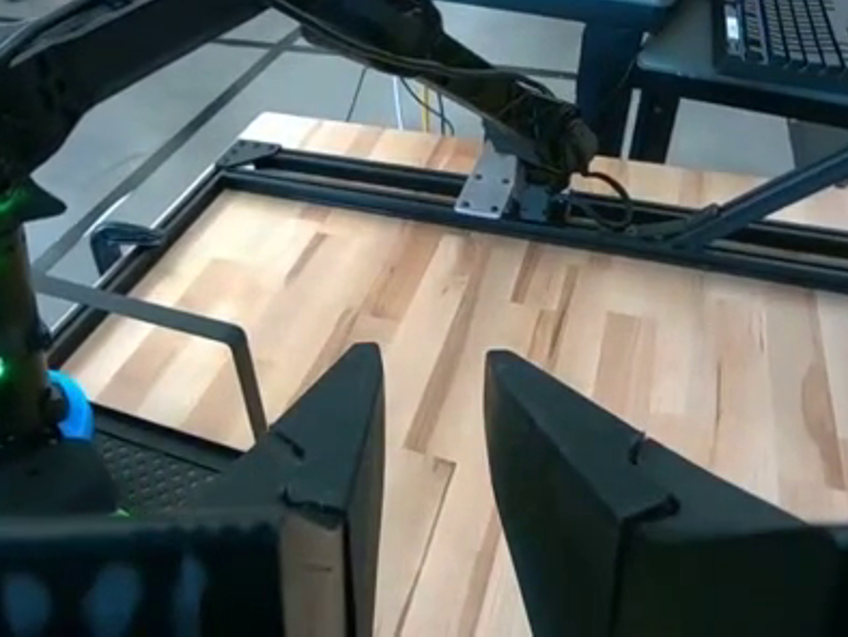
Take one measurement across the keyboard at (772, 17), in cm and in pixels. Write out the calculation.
Real size ≈ 16.7 cm
Edges: (716, 13), (843, 23)
Size in pixels = √((843 - 716)² + (23 - 13)²) = 127 px
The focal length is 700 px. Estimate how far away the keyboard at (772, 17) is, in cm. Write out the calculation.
Distance from the camera = focal length · real size / size in pixels = 700 · 16.7 / 127 = 92.0 cm
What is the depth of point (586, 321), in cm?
62.2
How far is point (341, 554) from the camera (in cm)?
6.4
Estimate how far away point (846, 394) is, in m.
0.545
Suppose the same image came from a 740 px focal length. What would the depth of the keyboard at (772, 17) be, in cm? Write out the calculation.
Distance from the camera = focal length · real size / size in pixels = 740 · 16.7 / 127 = 97.3 cm
